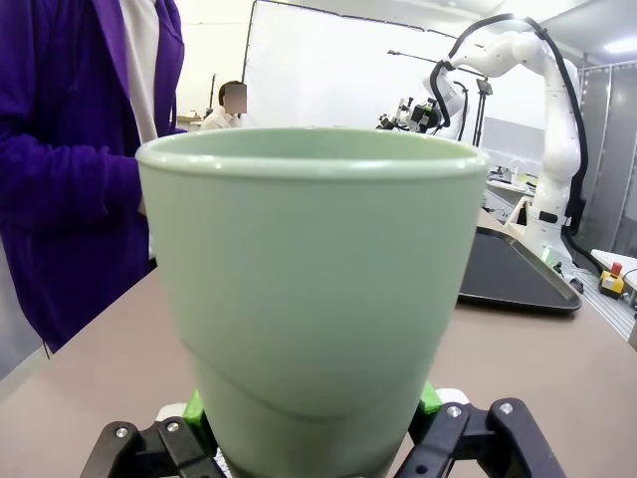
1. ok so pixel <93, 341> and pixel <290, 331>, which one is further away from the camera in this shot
Pixel <93, 341> is the more distant one.
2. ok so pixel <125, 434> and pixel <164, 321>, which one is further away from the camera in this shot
Pixel <164, 321> is the more distant one.
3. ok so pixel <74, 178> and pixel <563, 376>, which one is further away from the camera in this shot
Pixel <74, 178> is the more distant one.
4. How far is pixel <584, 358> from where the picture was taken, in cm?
28.2 centimetres, roughly.
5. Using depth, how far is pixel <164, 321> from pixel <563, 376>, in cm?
The distance is about 35.9 centimetres.
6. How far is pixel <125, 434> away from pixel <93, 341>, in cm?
I get 19.4 centimetres.
